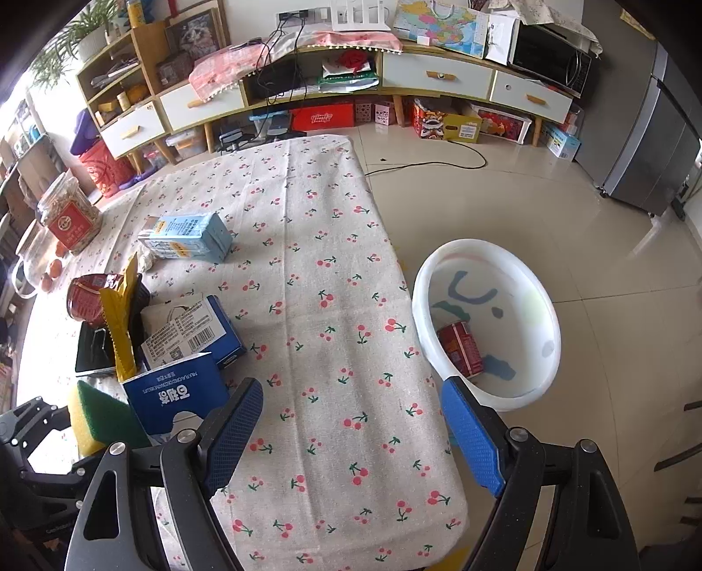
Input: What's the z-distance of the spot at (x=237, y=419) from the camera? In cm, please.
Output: Depth: 8 cm.
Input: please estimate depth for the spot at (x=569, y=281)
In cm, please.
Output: The spot at (x=569, y=281) sits about 61 cm away.
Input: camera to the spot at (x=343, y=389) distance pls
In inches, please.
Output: 8 in.
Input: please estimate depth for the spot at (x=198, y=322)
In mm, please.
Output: Its depth is about 201 mm.
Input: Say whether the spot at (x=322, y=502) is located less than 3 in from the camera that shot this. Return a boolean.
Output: false
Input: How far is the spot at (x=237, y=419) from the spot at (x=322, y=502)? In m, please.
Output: Roughly 0.13 m in a straight line.
